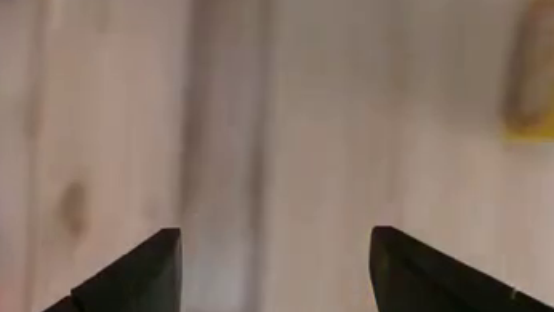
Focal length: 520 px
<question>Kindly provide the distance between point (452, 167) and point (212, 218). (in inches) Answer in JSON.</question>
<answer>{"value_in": 5.4}</answer>
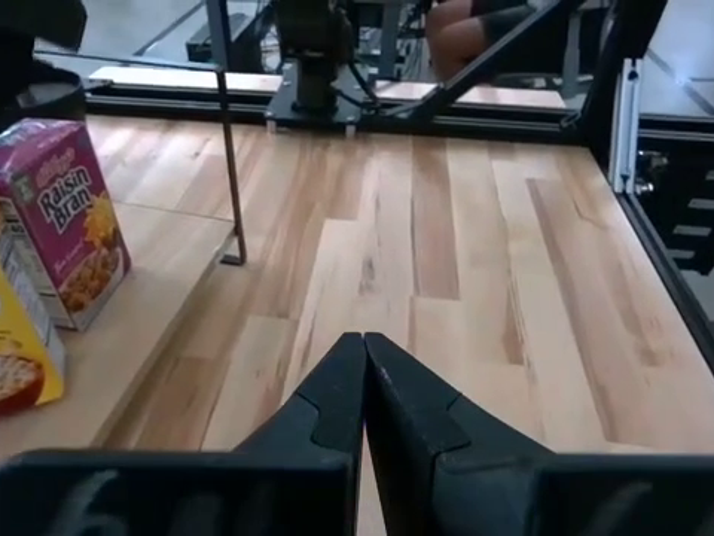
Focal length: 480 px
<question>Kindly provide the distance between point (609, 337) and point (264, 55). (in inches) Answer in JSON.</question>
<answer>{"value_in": 85.5}</answer>
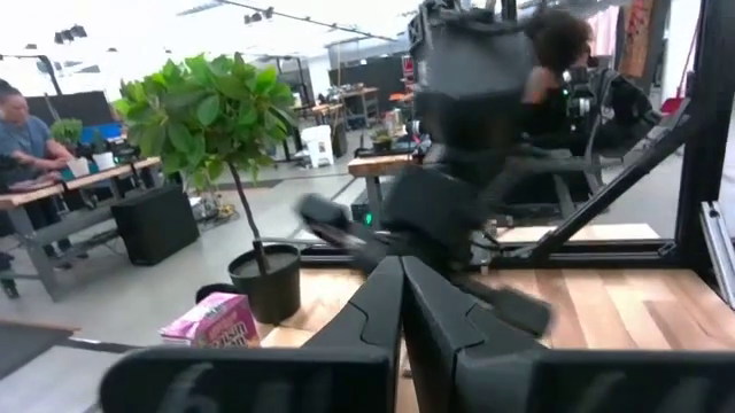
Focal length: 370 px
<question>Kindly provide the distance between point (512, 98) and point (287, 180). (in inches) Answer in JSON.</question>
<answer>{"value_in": 209.6}</answer>
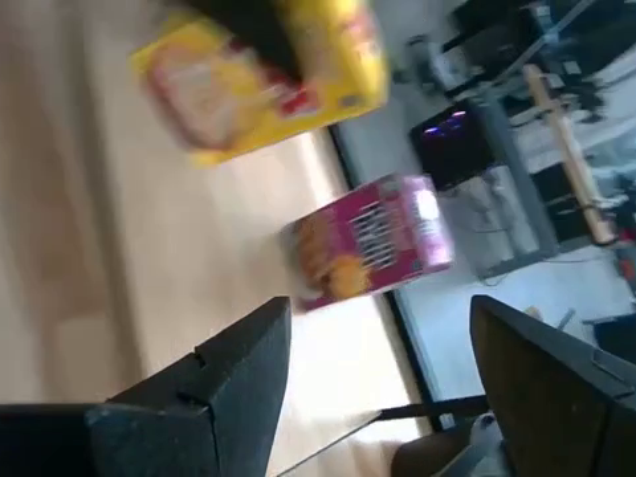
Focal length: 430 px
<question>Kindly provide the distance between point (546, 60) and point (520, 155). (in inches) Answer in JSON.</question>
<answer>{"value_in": 33.9}</answer>
